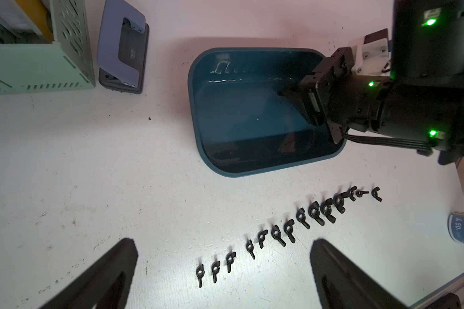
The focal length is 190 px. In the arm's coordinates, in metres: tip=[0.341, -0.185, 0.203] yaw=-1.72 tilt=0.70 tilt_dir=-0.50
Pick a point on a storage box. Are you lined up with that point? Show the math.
Storage box: pixel (243, 119)
Going straight down, the gripper lands at: (187, 205)
Error right in the image ≈ 0.089 m
Error up in the image ≈ 0.129 m
Image right, in the arm's axes = (cos(yaw), sin(yaw)) = (cos(-1.72), sin(-1.72)) = (-0.149, -0.989)
Image up, in the arm's axes = (-sin(yaw), cos(yaw)) = (0.989, -0.149)
Move = error right · image right + error up · image up = 0.089 · (-0.149, -0.989) + 0.129 · (0.989, -0.149) = (0.114, -0.107) m
New position = tip + move = (0.341, -0.185) + (0.114, -0.107) = (0.455, -0.292) m
Length of the move = √(0.114² + (-0.107)²) = 0.156 m
Lined up (within 0.02 m)? 0.156 ≥ 0.02, so no
